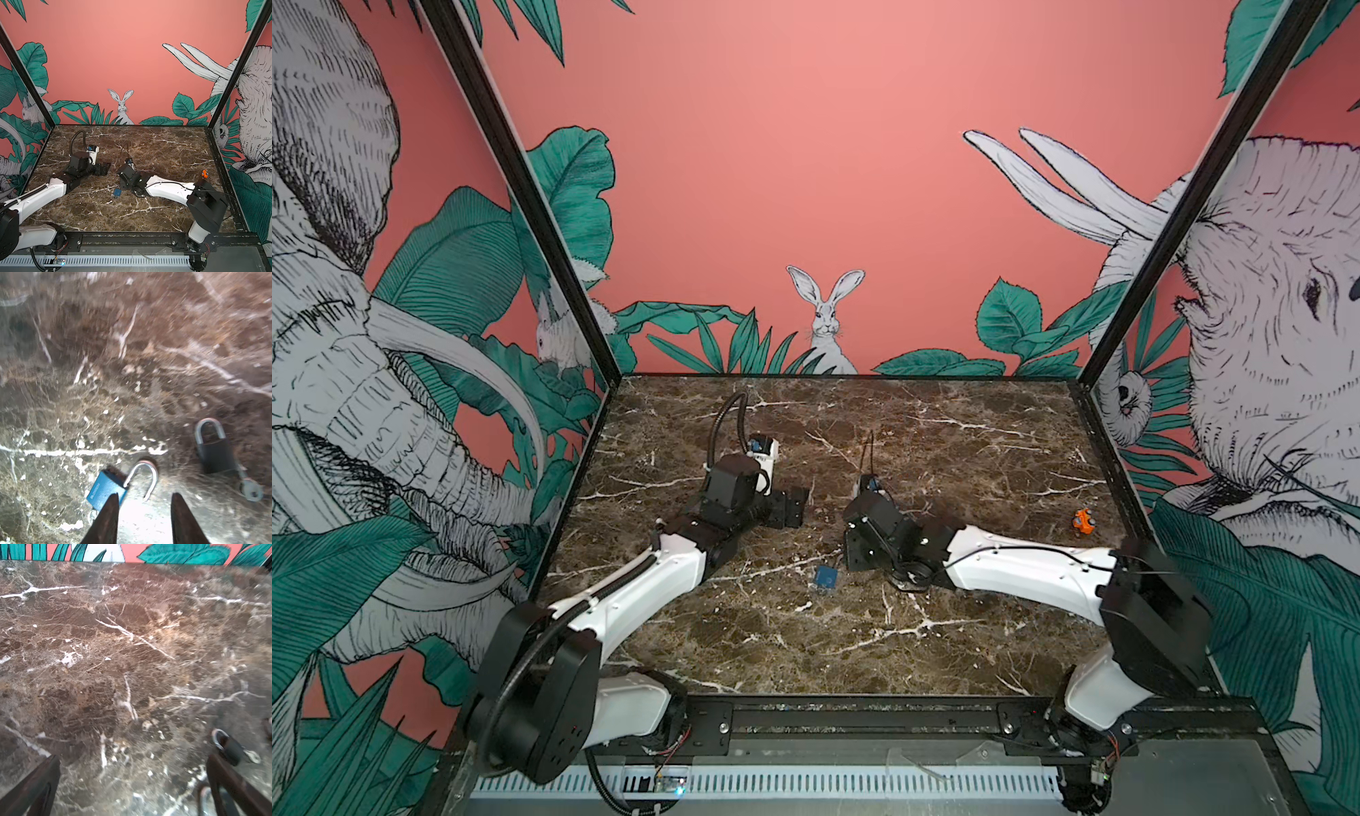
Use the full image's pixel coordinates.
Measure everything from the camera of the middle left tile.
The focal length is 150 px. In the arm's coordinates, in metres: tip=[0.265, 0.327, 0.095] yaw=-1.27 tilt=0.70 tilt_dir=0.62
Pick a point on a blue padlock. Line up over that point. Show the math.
Blue padlock: at (105, 488)
Going straight down, the gripper lands at: (159, 477)
Gap right in the image: about -0.058 m
Gap up in the image: about -0.011 m
Image right, in the arm's axes = (cos(yaw), sin(yaw)) = (cos(-1.27), sin(-1.27)) = (0.296, -0.955)
Image up, in the arm's axes = (-sin(yaw), cos(yaw)) = (0.955, 0.296)
Move = gap right * image right + gap up * image up = -0.058 * (0.296, -0.955) + (-0.011) * (0.955, 0.296) = (-0.028, 0.052) m
New position = tip + move = (0.265, 0.327) + (-0.028, 0.052) = (0.237, 0.379) m
Length of the move = sqrt((-0.028)^2 + 0.052^2) = 0.059 m
Lined up to begin with (within 0.02 m)? 0.059 >= 0.02, so no
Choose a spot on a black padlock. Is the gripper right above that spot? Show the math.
Black padlock: at (215, 453)
Going straight down, the gripper lands at: (159, 477)
Gap right in the image: about 0.057 m
Gap up in the image: about 0.025 m
Image right, in the arm's axes = (cos(yaw), sin(yaw)) = (cos(-1.27), sin(-1.27)) = (0.296, -0.955)
Image up, in the arm's axes = (-sin(yaw), cos(yaw)) = (0.955, 0.296)
Move = gap right * image right + gap up * image up = 0.057 * (0.296, -0.955) + 0.025 * (0.955, 0.296) = (0.041, -0.047) m
New position = tip + move = (0.265, 0.327) + (0.041, -0.047) = (0.306, 0.280) m
Length of the move = sqrt(0.041^2 + (-0.047)^2) = 0.062 m
Lined up (within 0.02 m)? 0.062 >= 0.02, so no
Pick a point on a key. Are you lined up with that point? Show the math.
Key: at (251, 491)
Going straight down, the gripper lands at: (159, 477)
Gap right in the image: about 0.089 m
Gap up in the image: about -0.009 m
Image right, in the arm's axes = (cos(yaw), sin(yaw)) = (cos(-1.27), sin(-1.27)) = (0.296, -0.955)
Image up, in the arm's axes = (-sin(yaw), cos(yaw)) = (0.955, 0.296)
Move = gap right * image right + gap up * image up = 0.089 * (0.296, -0.955) + (-0.009) * (0.955, 0.296) = (0.018, -0.088) m
New position = tip + move = (0.265, 0.327) + (0.018, -0.088) = (0.283, 0.239) m
Length of the move = sqrt(0.018^2 + (-0.088)^2) = 0.090 m
Lined up (within 0.02 m)? 0.090 >= 0.02, so no
